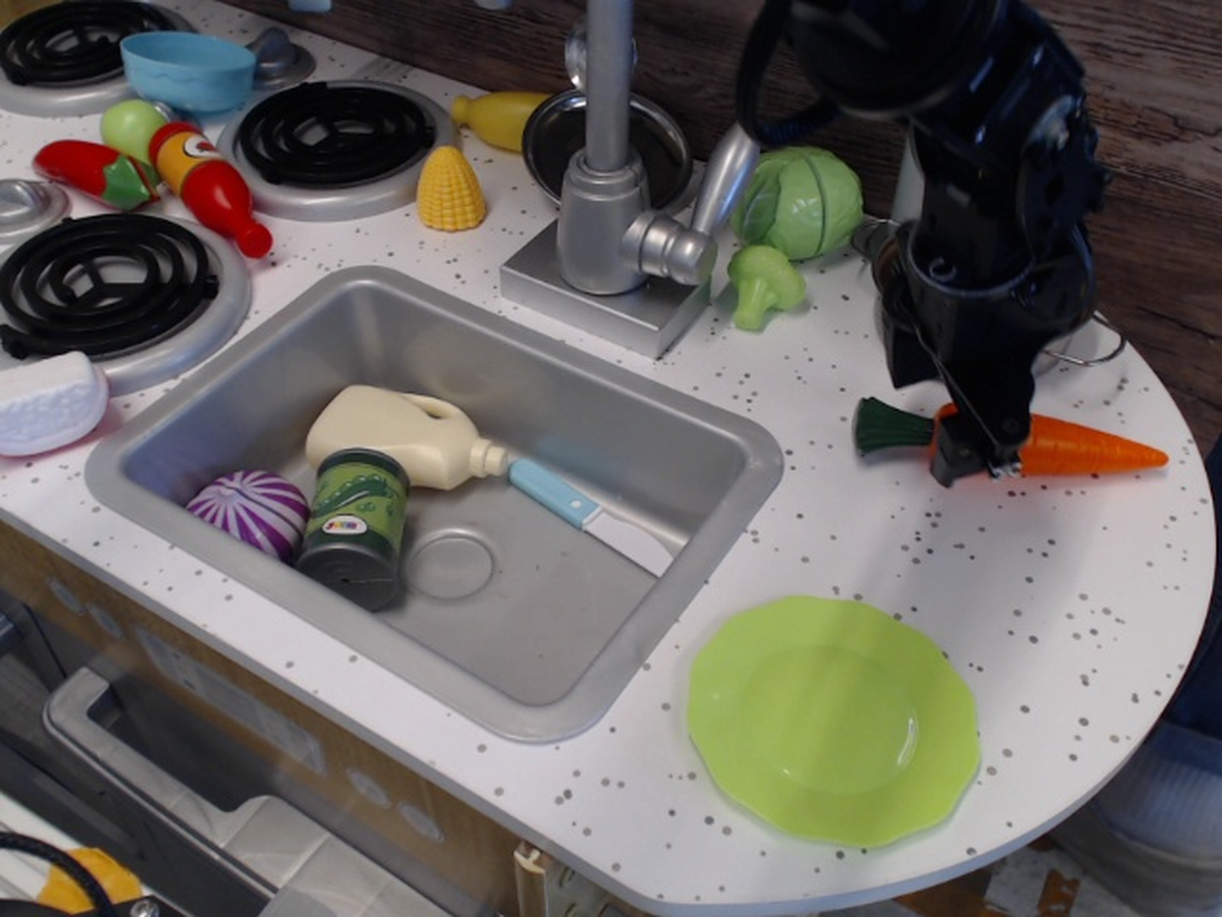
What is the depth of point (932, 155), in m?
0.362
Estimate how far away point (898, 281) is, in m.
0.448
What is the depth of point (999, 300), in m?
0.384
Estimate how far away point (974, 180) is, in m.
0.348
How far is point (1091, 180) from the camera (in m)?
0.349
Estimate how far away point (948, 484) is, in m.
0.448
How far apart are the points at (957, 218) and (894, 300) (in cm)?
9.0
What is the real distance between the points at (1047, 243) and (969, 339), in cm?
5.0
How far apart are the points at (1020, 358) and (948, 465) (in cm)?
4.8
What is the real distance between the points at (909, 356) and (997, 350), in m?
0.066
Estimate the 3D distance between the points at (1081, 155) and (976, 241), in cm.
3.9
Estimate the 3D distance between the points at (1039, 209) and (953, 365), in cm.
8.3
